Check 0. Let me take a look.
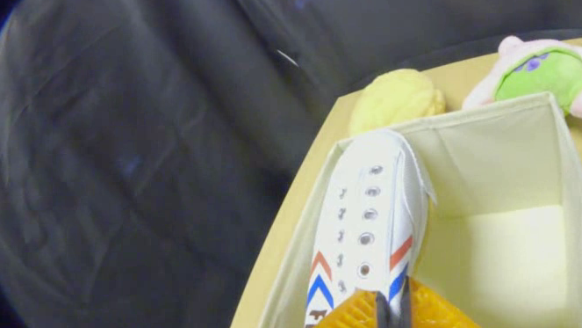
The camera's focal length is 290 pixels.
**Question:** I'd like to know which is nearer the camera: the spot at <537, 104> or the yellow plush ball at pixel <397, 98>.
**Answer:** the spot at <537, 104>

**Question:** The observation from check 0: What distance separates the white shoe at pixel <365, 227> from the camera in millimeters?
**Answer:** 148 mm

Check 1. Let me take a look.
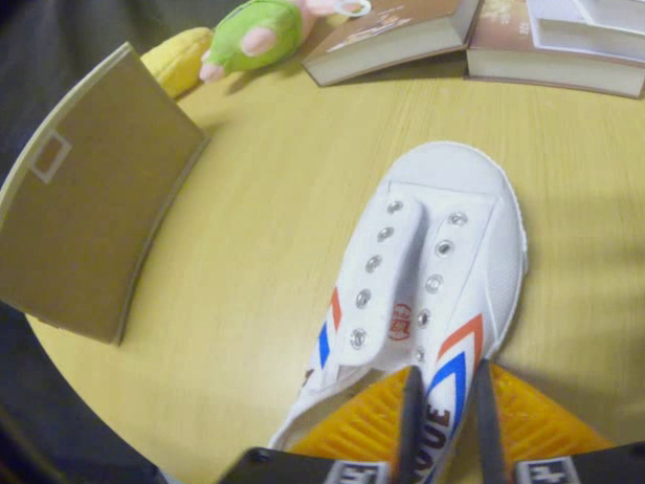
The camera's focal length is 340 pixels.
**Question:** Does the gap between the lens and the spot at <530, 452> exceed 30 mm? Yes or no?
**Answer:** yes

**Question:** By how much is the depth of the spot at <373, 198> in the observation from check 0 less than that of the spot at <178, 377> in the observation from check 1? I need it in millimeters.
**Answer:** 95 mm

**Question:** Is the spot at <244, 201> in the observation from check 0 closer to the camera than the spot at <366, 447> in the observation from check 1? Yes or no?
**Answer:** no

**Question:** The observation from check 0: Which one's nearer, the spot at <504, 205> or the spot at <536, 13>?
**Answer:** the spot at <504, 205>

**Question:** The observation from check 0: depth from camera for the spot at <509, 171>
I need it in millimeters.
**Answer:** 189 mm

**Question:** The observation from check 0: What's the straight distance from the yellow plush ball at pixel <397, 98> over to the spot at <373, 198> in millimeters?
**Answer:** 275 mm

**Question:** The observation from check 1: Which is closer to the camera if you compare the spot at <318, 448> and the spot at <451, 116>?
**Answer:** the spot at <318, 448>

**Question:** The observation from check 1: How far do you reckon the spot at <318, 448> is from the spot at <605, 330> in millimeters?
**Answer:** 151 mm

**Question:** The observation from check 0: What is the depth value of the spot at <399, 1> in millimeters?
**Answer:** 576 mm

